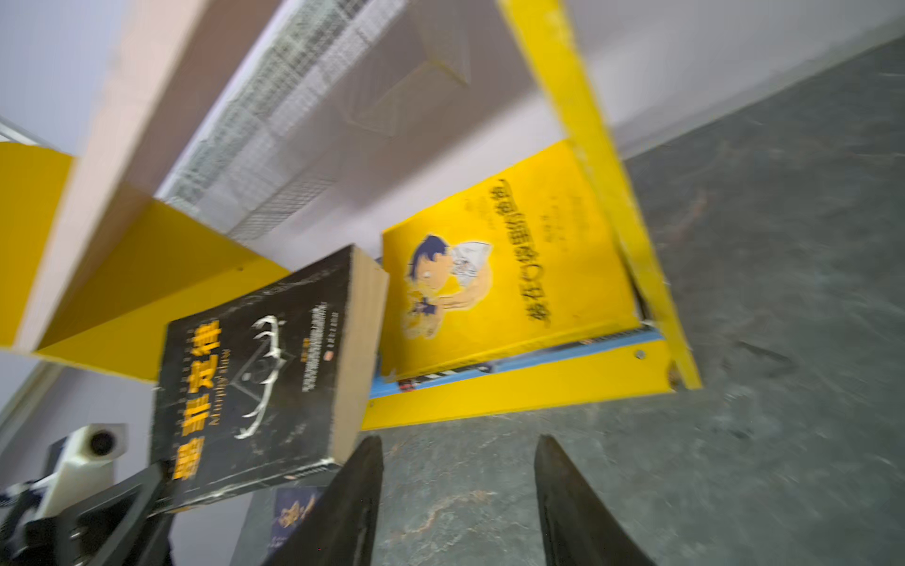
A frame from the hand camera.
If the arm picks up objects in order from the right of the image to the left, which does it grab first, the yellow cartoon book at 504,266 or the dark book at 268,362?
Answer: the yellow cartoon book
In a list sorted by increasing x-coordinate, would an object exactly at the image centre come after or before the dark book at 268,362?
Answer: after
